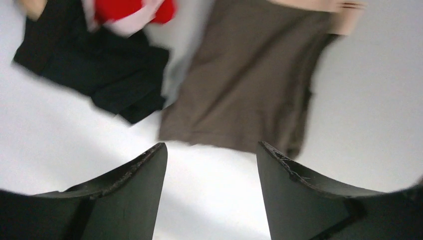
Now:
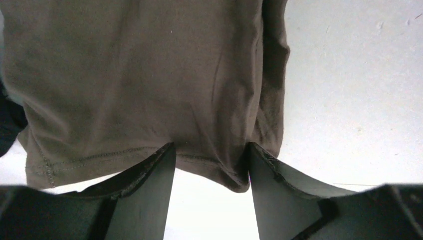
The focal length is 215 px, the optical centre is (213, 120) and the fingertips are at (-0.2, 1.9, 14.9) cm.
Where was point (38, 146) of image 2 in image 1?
[177, 116]
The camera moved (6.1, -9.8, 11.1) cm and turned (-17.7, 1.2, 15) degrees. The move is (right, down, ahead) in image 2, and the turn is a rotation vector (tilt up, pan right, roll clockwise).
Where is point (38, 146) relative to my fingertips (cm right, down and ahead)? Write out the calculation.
Same point in image 1: (177, 116)
Lens distortion: small
Without the rotation = (177, 116) rotated by (17.7, -1.2, -15) degrees = (162, 59)
Disparity in x = 162 - 38 = 124 px
Pixels from centre = 162 - 213 = -51 px
Depth = (focal length × move right - pixels from centre × move ahead) / disparity = (215 × 6.1 - (-51) × 11.1) / 124 = (1311.5 - (-566.1)) / 124 = 1877.6 / 124 = 15.1 cm
Right of the camera = (x - centre x) × depth / focal length = (38 - 213) × 15.1 / 215 = -12.3 cm
Down from the camera = (y - centre y) × depth / focal length = (146 - 120) × 15.1 / 215 = 1.8 cm
From the fingertips = (right, down, depth) - fingertips = (-12.3, 1.8, 15.1) - (-0.2, 1.9, 14.9) = (-12.1, -0.1, 0.2) cm
If I closed now, would that point be between the fingertips? no
